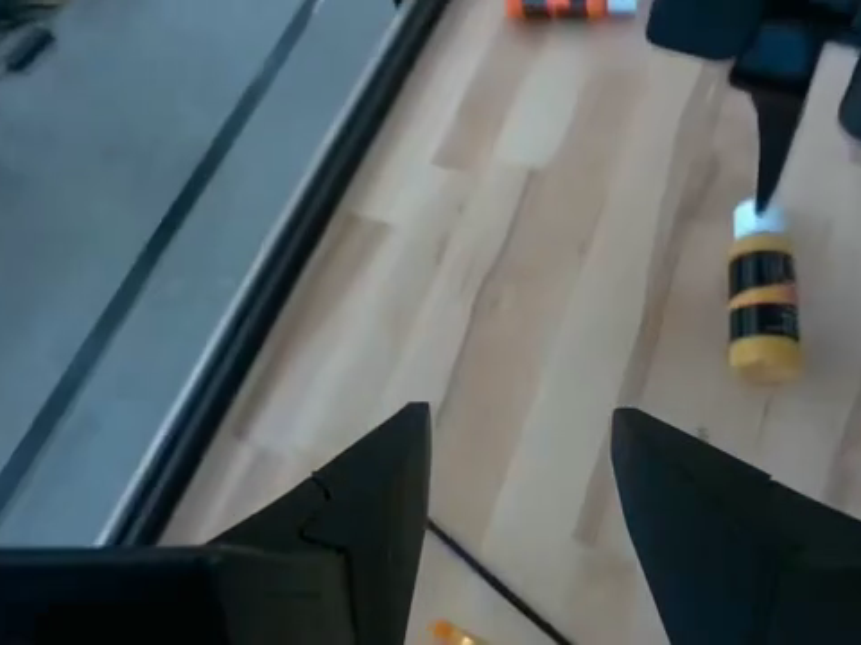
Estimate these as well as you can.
Measured left/right from the fingertips, the yellow bottle located at 765,309 sits 13.9 centimeters right.
For the jaws to point directly at the thin dark paintbrush located at 492,579, the camera frame direction is down.
The yellow bottle located at 765,309 is at a depth of 29.4 centimeters.
Only counting the approach direction, the thin dark paintbrush located at 492,579 is forward of the fingertip plane by 13.9 centimeters.
